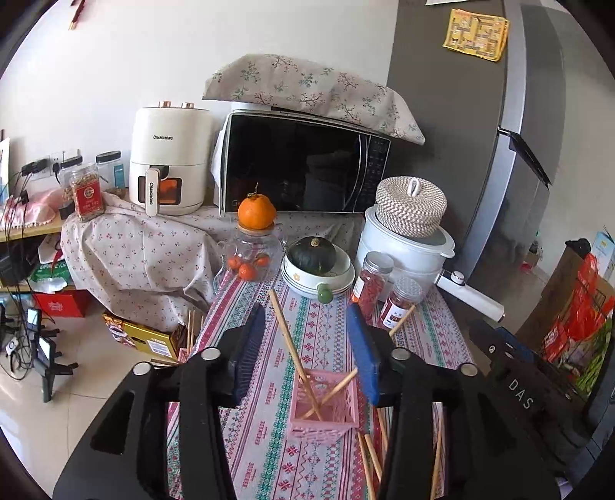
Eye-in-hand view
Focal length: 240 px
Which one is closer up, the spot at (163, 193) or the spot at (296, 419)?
spot at (296, 419)
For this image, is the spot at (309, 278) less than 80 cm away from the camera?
yep
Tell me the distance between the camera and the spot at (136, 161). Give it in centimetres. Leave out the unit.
47.3
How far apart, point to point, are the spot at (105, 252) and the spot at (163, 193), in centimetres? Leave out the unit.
23.1
